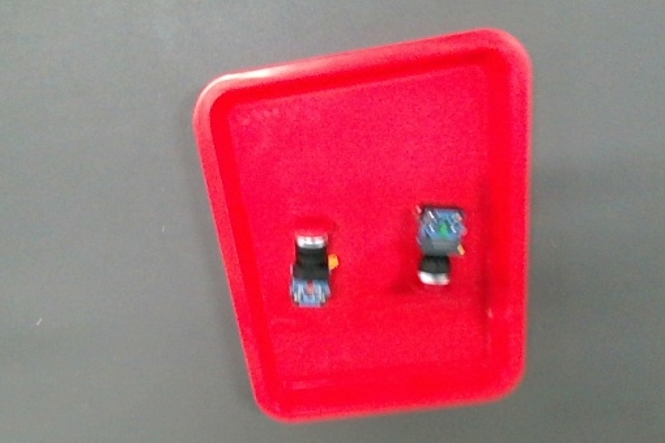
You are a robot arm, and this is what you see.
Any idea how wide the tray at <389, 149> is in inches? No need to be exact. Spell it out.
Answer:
eleven inches
